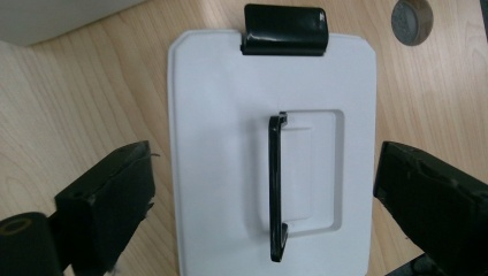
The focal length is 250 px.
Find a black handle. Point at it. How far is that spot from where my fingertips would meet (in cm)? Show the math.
Where the fingertips would meet: pixel (263, 152), depth ≈ 11.2 cm
Black handle: pixel (279, 227), depth ≈ 17.4 cm
Forward = object depth - fingertip depth = 17.4 - 11.2 = 6.2 cm
Right of the fingertips ≈ 1.6 cm
Down from the fingertips ≈ 5.6 cm
Distance = √(forward² + right² + down²) = √(6.2² + 1.6² + 5.6²) = 8.5 cm
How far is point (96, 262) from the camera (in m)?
0.063
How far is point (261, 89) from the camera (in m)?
0.197
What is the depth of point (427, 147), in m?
0.267
